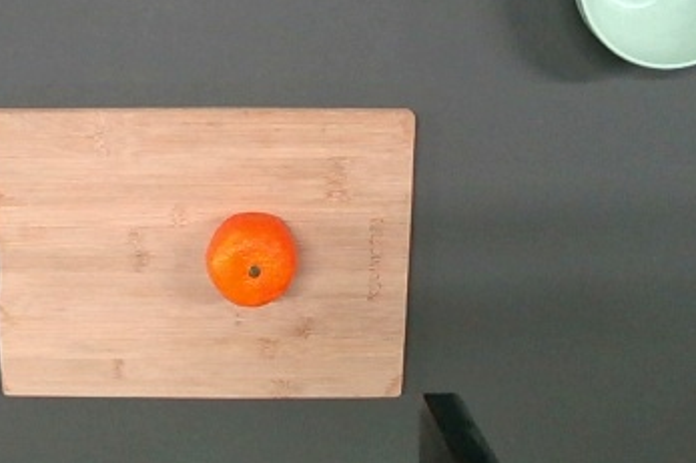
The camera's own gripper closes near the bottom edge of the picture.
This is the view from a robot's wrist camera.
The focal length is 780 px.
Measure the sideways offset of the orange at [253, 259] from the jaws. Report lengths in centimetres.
1.6 centimetres to the right or so.
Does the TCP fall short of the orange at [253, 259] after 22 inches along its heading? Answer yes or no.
no
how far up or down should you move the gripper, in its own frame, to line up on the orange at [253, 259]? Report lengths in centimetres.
You'd move 4.8 centimetres down.
